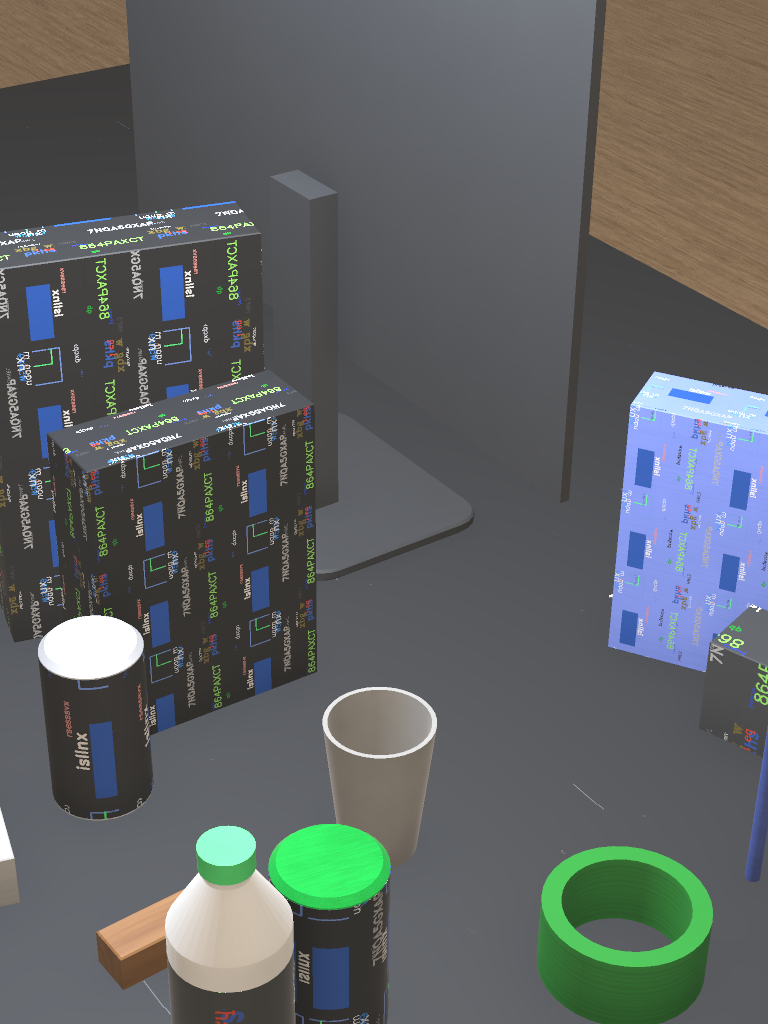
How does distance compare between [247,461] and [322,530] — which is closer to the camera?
[247,461]

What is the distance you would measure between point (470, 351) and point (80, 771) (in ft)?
1.297

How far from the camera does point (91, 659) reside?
1.154 meters

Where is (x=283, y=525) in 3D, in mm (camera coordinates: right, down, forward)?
(-68, 9, 1264)

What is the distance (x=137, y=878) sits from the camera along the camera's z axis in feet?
3.820

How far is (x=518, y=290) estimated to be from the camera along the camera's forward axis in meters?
1.238

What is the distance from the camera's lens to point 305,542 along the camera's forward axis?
1283 mm

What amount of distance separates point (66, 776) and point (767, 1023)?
457mm

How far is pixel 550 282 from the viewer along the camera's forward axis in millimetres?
1207

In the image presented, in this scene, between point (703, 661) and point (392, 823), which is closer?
point (392, 823)

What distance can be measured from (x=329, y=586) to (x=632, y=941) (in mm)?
423

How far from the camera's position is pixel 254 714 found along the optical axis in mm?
1306

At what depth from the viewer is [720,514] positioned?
50.50 inches

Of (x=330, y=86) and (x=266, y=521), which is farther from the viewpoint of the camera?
(x=330, y=86)

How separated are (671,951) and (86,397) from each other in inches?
21.62

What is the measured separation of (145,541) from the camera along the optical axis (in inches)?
47.38

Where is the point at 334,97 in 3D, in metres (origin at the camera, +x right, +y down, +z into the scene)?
(-0.036, -0.301, 1.355)
